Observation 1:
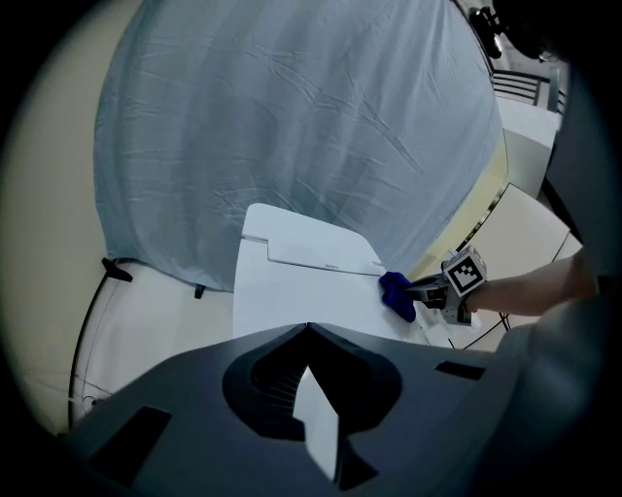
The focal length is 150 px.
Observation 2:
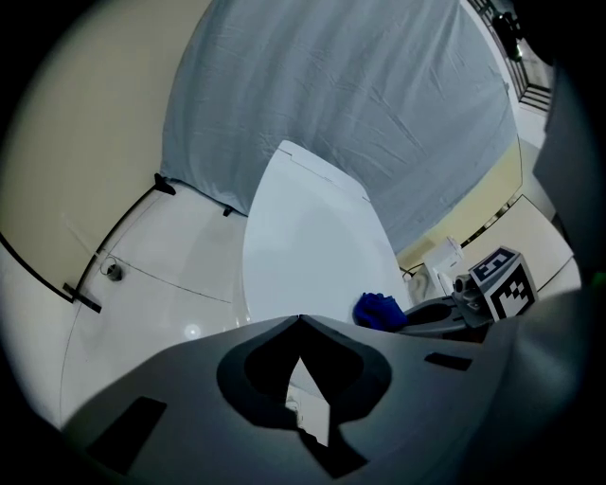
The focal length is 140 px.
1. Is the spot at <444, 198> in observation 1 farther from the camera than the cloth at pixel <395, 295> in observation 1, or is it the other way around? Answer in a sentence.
Of the spot at <444, 198> in observation 1 and the cloth at pixel <395, 295> in observation 1, the one with the larger depth is the spot at <444, 198> in observation 1.
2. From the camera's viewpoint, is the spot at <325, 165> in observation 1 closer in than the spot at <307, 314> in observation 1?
no
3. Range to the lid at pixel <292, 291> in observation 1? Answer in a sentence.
The scene depth at the lid at pixel <292, 291> in observation 1 is 211 millimetres.
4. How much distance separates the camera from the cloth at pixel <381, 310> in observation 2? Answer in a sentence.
Relative to the camera, the cloth at pixel <381, 310> in observation 2 sits at a depth of 163 millimetres.
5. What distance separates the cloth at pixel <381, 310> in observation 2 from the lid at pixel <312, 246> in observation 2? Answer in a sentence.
Taking depth into account, the cloth at pixel <381, 310> in observation 2 and the lid at pixel <312, 246> in observation 2 are 132 millimetres apart.
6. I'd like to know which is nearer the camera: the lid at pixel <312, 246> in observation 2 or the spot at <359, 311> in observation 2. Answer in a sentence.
Of the lid at pixel <312, 246> in observation 2 and the spot at <359, 311> in observation 2, the lower depth value goes to the spot at <359, 311> in observation 2.
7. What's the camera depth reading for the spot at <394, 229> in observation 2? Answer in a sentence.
The spot at <394, 229> in observation 2 lies at roughly 964 millimetres from the camera.
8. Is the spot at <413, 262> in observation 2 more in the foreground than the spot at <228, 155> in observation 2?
no
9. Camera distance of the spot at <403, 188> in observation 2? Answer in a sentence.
From the lens, the spot at <403, 188> in observation 2 is about 718 millimetres away.
